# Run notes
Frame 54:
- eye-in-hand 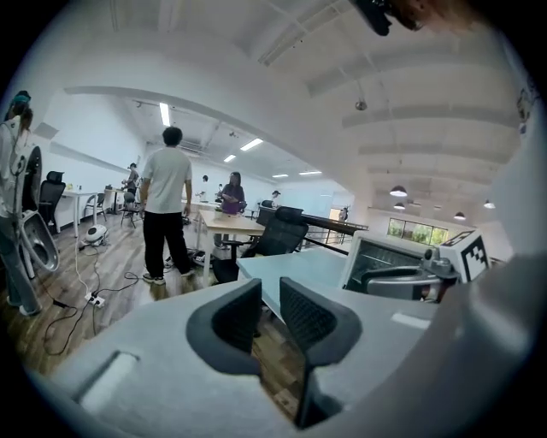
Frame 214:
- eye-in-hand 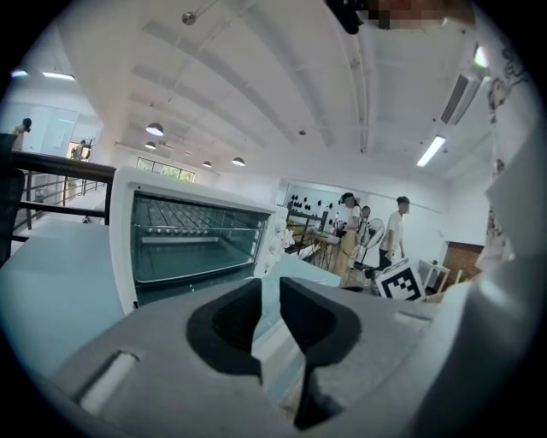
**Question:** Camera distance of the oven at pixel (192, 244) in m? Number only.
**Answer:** 0.39

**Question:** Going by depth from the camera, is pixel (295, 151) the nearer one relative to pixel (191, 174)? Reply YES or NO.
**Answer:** YES

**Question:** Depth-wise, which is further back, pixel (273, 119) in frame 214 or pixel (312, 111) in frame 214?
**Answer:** pixel (273, 119) in frame 214

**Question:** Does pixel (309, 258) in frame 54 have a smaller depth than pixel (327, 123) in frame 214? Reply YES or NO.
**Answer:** YES

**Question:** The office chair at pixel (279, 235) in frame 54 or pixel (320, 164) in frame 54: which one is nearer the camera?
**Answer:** office chair at pixel (279, 235) in frame 54

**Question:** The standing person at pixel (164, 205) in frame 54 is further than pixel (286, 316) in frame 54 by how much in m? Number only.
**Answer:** 0.96

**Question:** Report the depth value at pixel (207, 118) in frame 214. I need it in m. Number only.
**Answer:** 3.28

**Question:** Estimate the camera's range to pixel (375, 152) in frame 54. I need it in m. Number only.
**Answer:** 2.99

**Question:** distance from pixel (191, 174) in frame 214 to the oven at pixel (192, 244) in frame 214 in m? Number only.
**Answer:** 6.08

